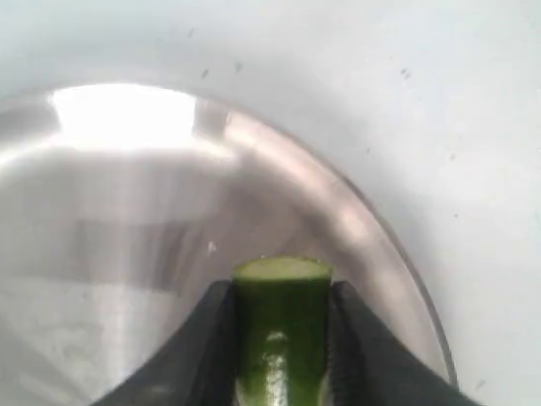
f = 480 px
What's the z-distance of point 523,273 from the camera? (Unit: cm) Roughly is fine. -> Approx. 21 cm.
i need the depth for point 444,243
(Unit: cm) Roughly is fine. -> Approx. 21 cm.
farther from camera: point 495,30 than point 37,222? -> Yep.
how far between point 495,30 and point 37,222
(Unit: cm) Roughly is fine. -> Approx. 23 cm.
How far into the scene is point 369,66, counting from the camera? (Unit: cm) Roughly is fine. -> Approx. 23 cm.
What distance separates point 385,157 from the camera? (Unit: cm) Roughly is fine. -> Approx. 22 cm.
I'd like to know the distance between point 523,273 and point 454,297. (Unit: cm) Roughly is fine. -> Approx. 3 cm.
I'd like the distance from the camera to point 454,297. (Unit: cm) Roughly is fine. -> Approx. 21 cm.
